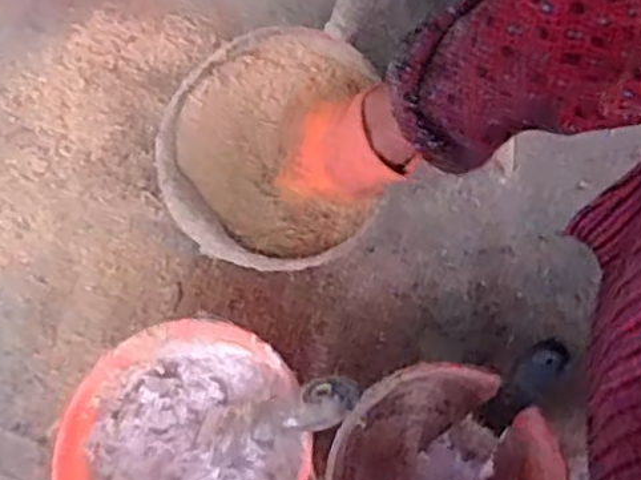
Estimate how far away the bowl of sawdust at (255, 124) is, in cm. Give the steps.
Endpoints: (270, 27), (270, 272)
Actual span ≈ 21.8 cm
Apparent span = 272 − 27 = 245 px
Focal length ≈ 740 px
Depth = focal length × actual span ÷ apparent span = 740 × 21.8 ÷ 245 = 65.8 cm
